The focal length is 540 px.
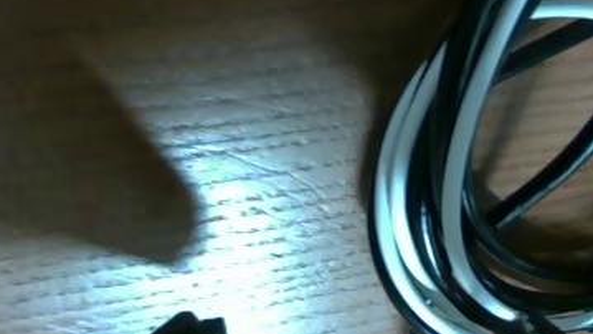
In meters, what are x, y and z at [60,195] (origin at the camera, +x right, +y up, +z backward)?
(-0.041, -0.005, -0.099)

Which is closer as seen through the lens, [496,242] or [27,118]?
[27,118]

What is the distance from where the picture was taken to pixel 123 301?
0.112m

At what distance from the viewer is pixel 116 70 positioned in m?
0.091

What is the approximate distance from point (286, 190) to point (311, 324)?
3.8 centimetres

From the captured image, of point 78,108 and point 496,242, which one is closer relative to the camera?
point 78,108

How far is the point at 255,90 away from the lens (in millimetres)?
98

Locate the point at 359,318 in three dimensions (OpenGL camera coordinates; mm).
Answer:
(16, -37, -131)

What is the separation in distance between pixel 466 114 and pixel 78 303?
8.2 cm

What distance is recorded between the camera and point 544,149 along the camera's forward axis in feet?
0.394

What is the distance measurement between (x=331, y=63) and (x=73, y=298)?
67 millimetres

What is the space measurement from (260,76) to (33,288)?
0.058 m

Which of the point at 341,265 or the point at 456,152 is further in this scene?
the point at 341,265

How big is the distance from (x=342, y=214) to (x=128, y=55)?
0.053m

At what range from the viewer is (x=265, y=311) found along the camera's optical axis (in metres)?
0.122

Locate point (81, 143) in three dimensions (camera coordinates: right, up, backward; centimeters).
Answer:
(-3.6, 0.4, -9.5)

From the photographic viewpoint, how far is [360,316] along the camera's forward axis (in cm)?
13.1

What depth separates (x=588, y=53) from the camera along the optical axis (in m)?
0.110

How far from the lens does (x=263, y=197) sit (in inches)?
4.25

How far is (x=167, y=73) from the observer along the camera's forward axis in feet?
0.305
